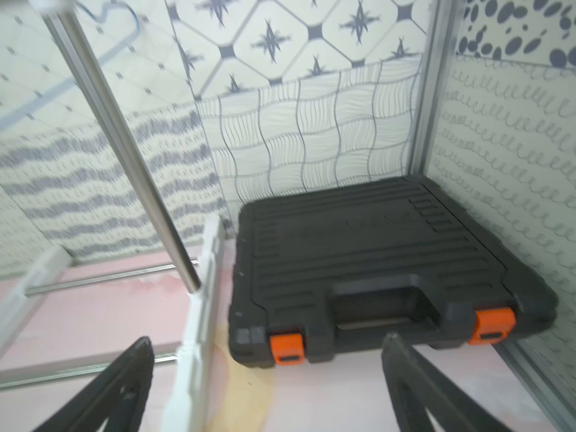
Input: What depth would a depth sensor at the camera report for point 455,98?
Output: 40.4 centimeters
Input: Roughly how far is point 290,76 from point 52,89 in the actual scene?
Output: 38.3 centimeters
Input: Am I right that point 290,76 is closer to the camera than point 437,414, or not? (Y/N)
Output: N
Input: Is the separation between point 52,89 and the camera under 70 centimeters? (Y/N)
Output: Y
